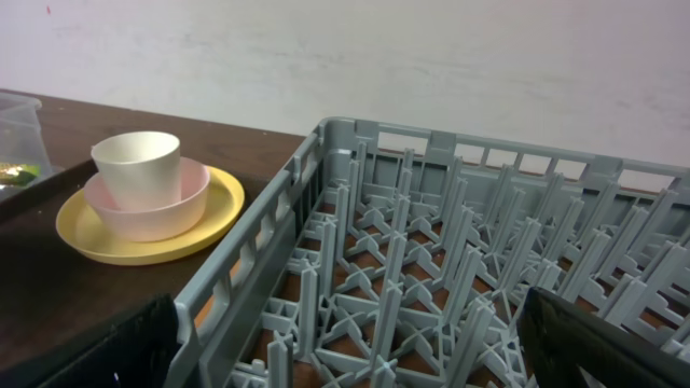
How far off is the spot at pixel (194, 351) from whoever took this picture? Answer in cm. Somewhere near 18.9 cm.
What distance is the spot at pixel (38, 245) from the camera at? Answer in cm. Around 33.9 cm.
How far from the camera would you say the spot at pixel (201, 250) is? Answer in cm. It's 35.0 cm away.
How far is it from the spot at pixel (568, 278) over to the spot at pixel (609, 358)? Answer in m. Somewhere around 0.301 m.
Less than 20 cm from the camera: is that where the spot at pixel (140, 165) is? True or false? false
